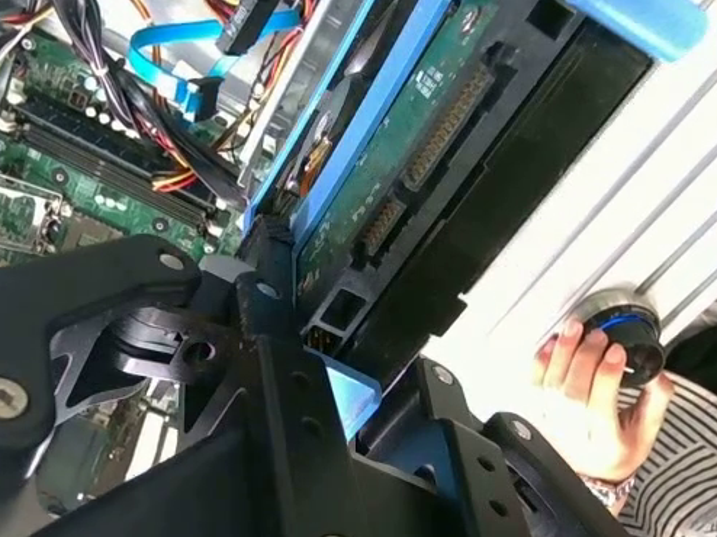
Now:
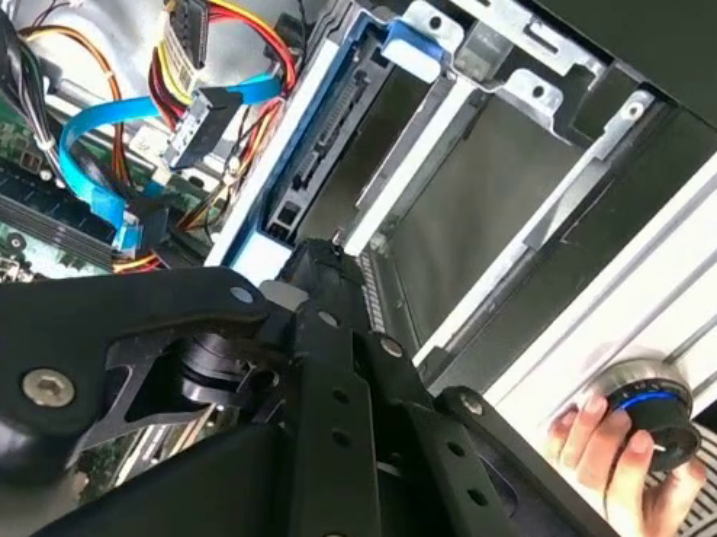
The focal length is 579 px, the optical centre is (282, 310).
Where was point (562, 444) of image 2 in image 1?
[545, 369]
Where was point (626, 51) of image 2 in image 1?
out of view
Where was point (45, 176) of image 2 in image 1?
[90, 113]
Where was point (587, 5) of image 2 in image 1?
out of view
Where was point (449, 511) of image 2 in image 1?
on the gripper
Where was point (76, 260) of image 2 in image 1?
[112, 192]
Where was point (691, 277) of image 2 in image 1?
[656, 212]
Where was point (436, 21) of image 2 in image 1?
out of view
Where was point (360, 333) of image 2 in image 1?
moved
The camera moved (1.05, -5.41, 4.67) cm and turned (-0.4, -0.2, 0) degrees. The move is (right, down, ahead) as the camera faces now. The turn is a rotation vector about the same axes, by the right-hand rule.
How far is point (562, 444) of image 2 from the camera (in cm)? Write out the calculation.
Match in image 1: (545, 369)
Lens distortion: small
Corrected for the turn = (545, 369) rotated by (0.4, 0.2, 0) degrees = (547, 365)
Parallax in y = 365 − 444 = -79 px
Pixels from centre = 365 − 310 = 55 px
Depth = (focal length × move down − pixels from centre × move ahead) / parallax = (579 × (-5.41) − 55 × 4.67) / (-79) = (-3132.39 − 256.85) / (-79) = -3389.24 / (-79) = 42.9 cm
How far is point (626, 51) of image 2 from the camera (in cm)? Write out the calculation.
Match in image 1: out of view, so can't triangulate
Depth by eye ≈ 14.2 cm
